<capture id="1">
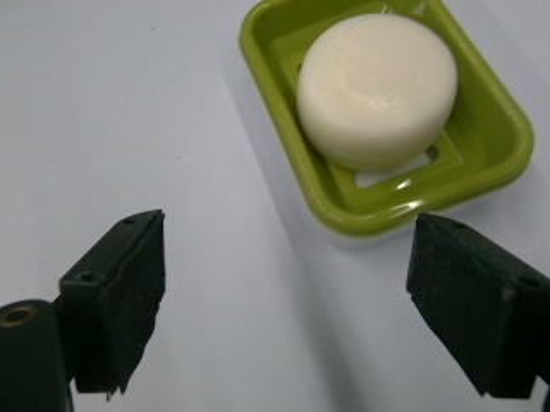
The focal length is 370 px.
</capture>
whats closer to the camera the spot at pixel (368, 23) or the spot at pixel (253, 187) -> spot at pixel (368, 23)
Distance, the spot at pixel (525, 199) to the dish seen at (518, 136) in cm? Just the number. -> 3.9
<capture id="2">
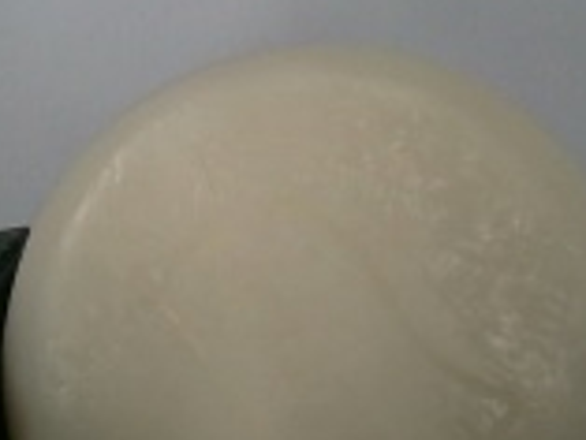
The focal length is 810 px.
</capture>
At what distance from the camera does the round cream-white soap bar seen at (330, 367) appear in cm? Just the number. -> 7.1
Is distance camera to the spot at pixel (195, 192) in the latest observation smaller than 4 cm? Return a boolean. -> False
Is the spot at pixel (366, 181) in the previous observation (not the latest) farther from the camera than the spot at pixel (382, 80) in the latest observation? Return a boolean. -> True
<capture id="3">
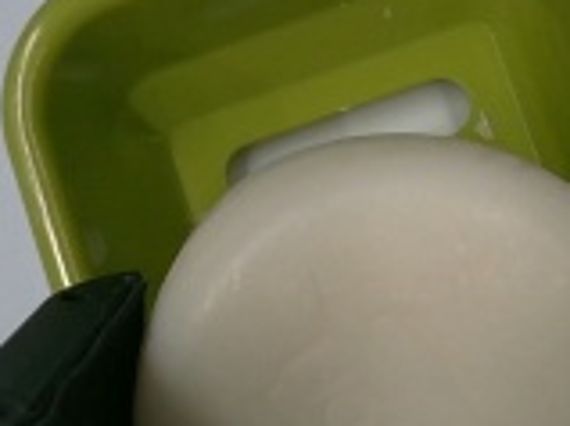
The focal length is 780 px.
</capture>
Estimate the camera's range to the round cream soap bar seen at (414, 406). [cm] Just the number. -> 7.2
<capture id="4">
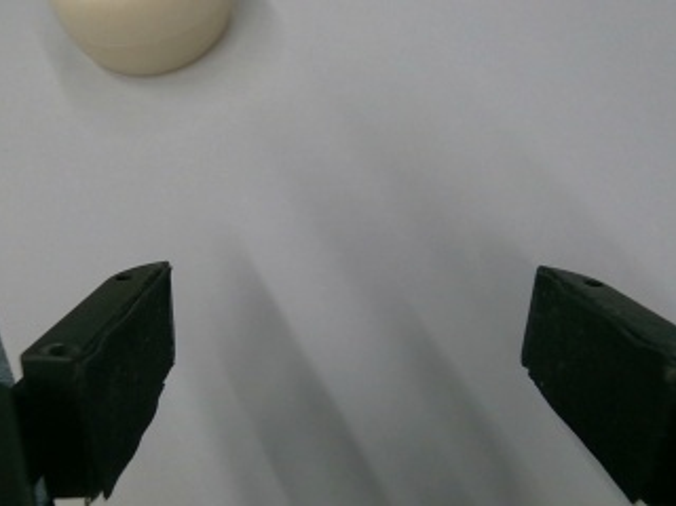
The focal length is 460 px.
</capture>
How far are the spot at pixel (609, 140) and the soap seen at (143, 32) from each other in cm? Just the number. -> 15.7
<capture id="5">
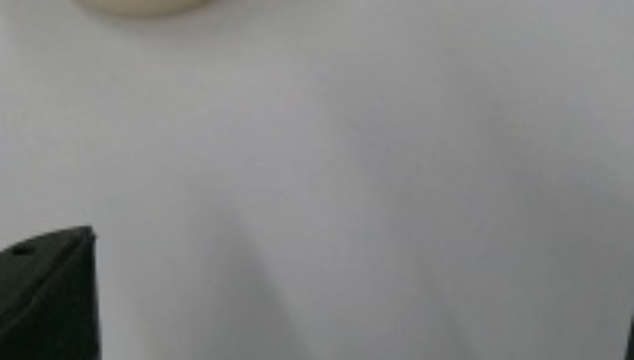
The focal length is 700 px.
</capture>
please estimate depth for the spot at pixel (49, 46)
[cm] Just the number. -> 16.5
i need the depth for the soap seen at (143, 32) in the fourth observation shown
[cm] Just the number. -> 14.7
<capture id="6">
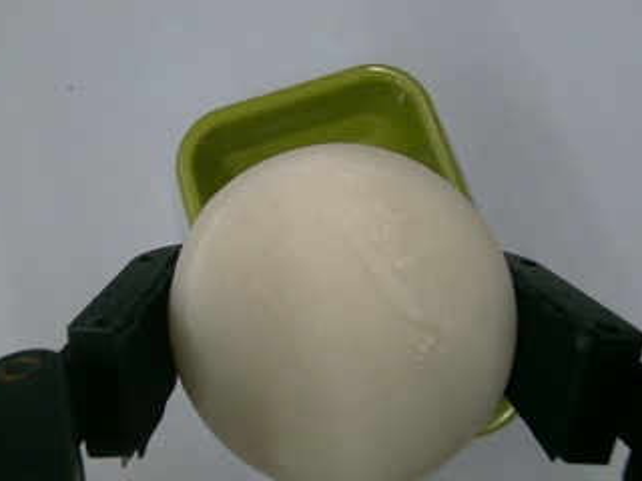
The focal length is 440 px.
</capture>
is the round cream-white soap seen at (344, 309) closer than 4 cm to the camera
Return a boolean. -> False
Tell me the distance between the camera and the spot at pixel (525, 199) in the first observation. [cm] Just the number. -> 17.7
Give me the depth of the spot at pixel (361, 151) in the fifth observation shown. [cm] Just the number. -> 15.2
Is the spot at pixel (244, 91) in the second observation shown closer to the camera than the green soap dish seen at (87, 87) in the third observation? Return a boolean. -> True
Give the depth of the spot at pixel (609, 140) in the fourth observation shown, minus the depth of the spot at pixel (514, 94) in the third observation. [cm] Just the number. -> 2.9
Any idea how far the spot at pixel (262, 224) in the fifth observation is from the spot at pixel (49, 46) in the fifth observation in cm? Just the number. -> 6.9
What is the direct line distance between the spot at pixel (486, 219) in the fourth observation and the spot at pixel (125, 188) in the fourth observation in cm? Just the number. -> 11.8
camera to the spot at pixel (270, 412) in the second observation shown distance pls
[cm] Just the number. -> 7.0
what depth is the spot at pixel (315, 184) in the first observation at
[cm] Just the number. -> 15.1
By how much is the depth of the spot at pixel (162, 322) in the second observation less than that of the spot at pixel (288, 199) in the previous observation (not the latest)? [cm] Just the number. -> 7.8
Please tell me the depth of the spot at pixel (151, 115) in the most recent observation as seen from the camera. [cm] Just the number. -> 18.6
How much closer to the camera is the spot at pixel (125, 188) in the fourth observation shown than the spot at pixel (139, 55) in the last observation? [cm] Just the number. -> 4.0
